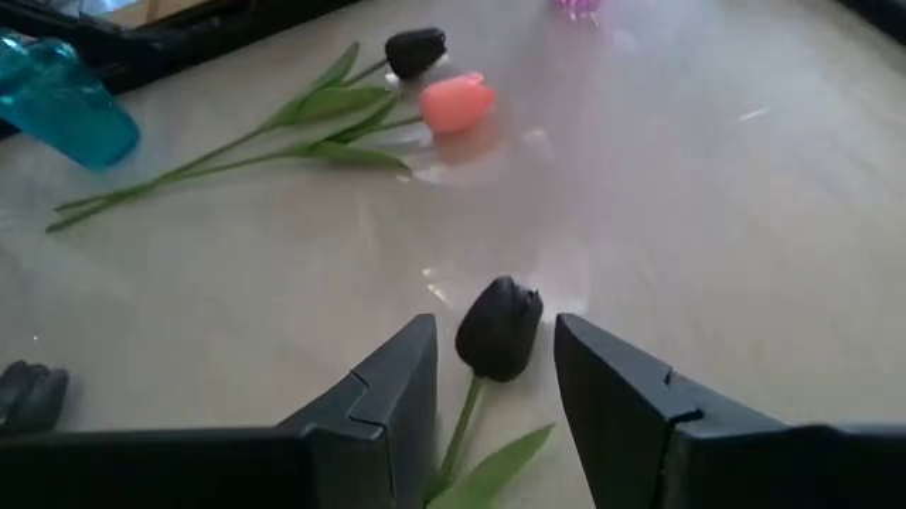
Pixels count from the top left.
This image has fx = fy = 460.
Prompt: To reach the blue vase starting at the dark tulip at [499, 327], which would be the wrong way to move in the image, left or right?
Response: Right.

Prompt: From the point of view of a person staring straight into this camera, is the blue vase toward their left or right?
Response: Right.

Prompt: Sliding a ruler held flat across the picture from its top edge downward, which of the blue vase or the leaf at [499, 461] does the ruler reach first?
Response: The blue vase.

